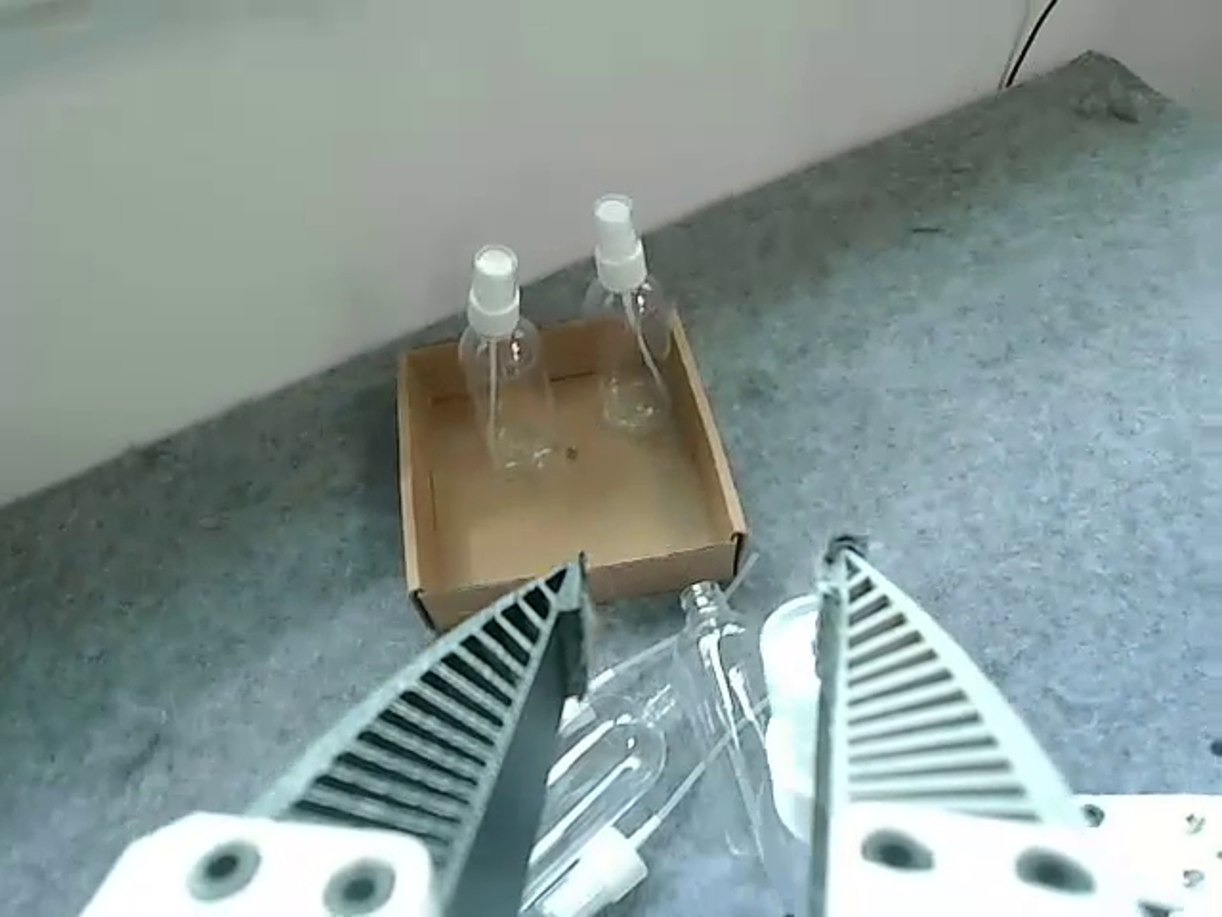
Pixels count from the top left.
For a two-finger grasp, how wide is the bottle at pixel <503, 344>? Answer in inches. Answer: Approximately 1.5 in
